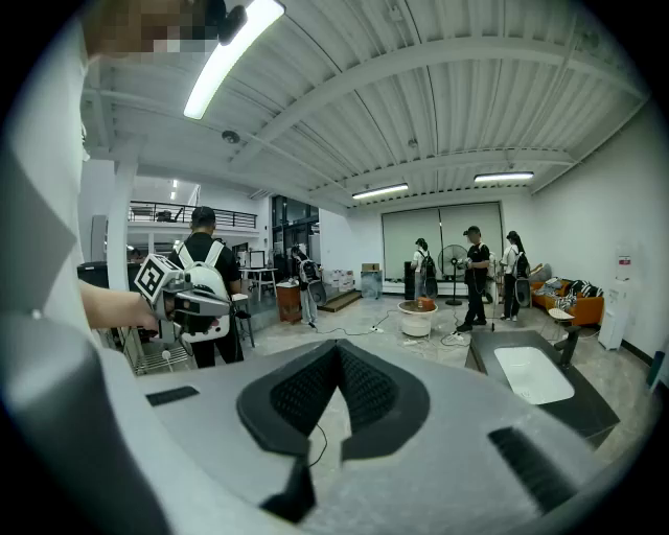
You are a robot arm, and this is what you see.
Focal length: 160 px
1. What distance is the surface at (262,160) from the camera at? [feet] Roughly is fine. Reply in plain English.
The photo places the surface at (262,160) at a depth of 8 ft.
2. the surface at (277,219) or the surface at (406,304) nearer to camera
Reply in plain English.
Between the surface at (277,219) and the surface at (406,304), the one closer to the camera is the surface at (406,304).
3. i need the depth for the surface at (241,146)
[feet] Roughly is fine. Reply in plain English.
The camera is separated from the surface at (241,146) by 6 ft.
